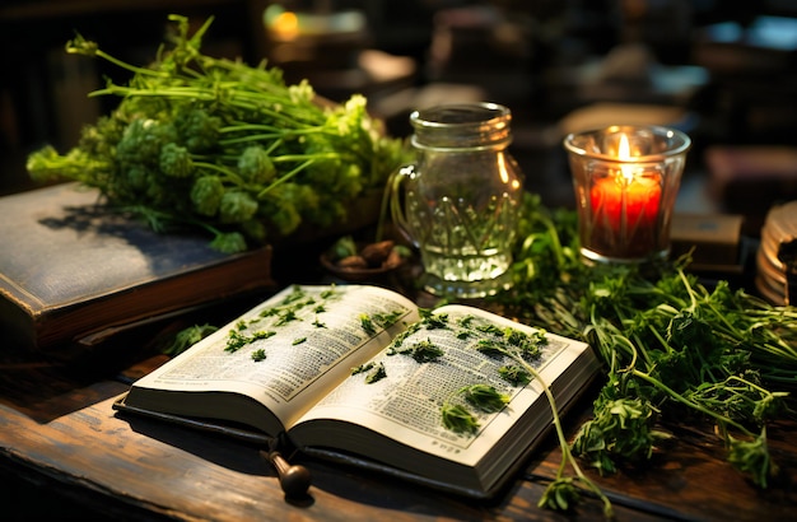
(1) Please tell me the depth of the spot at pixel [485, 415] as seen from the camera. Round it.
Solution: 75 cm.
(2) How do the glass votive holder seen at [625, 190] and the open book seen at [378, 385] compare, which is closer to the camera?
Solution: The open book.
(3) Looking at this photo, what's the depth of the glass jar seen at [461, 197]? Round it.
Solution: 94 cm.
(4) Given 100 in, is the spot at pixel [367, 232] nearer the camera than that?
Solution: Yes.
